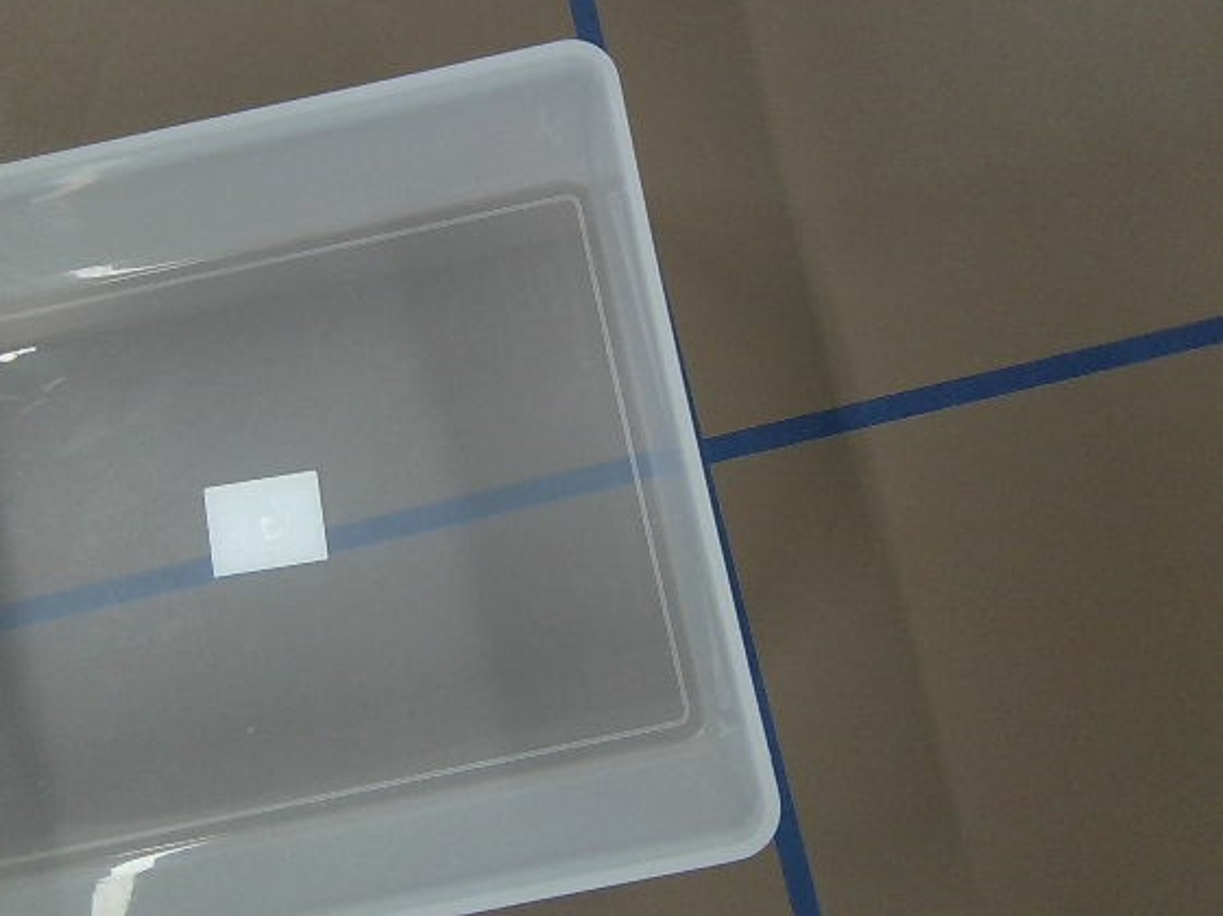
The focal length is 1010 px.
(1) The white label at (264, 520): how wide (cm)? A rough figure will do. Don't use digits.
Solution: four centimetres
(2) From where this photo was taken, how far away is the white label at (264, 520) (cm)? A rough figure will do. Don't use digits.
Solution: thirty-nine centimetres
